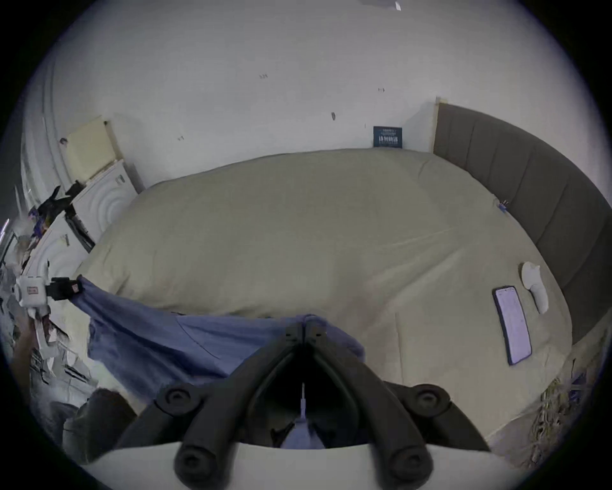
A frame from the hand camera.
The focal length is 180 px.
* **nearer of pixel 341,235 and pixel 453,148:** Pixel 341,235.
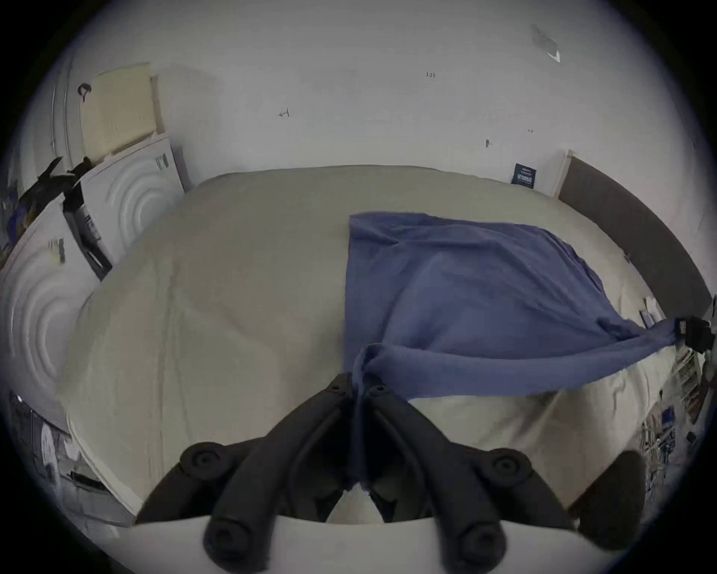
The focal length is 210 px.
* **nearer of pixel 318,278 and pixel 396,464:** Pixel 396,464.
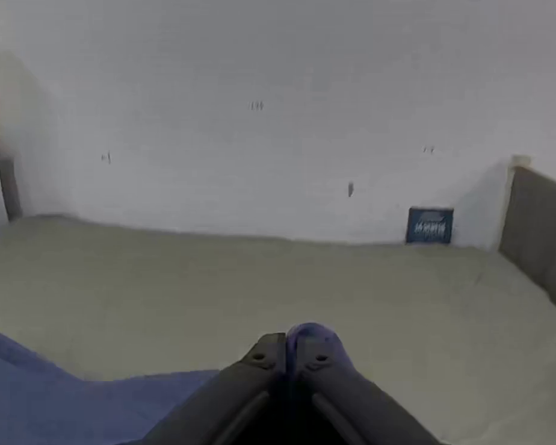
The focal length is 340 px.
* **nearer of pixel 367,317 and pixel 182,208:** Pixel 367,317.
